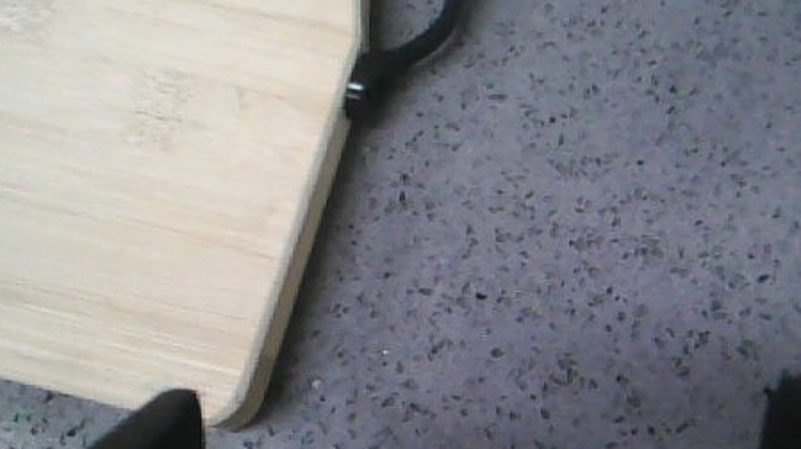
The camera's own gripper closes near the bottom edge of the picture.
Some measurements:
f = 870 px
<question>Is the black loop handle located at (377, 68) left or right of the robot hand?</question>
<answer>Left for the black loop handle located at (377, 68).</answer>
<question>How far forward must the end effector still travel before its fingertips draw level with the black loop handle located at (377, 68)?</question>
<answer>Around 11.9 centimeters to go.</answer>
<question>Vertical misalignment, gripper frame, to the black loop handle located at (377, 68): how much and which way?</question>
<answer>2.7 centimeters up in the tool frame.</answer>
